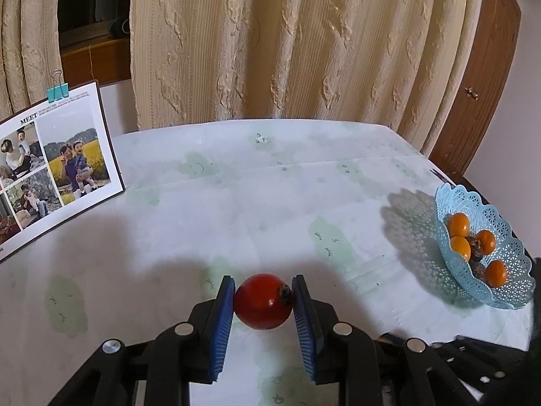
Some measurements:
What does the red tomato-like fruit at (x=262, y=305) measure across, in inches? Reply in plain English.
Edge to edge, the red tomato-like fruit at (x=262, y=305) spans 1.1 in.
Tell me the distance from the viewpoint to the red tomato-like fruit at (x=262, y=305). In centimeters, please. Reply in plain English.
Looking through the camera, the red tomato-like fruit at (x=262, y=305) is about 11.4 cm away.
